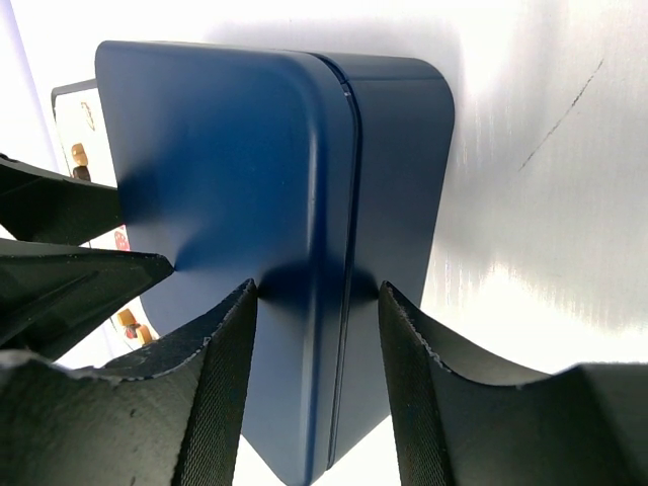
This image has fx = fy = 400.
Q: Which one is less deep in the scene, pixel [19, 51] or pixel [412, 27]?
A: Pixel [412, 27].
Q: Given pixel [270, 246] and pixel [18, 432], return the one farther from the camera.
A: Pixel [270, 246].
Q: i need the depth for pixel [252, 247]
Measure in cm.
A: Approx. 14 cm.
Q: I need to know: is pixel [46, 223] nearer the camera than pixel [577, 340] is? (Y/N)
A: N.
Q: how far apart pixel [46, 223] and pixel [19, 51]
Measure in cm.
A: Approx. 58 cm.
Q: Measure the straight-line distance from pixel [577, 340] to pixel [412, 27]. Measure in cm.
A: Approx. 13 cm.
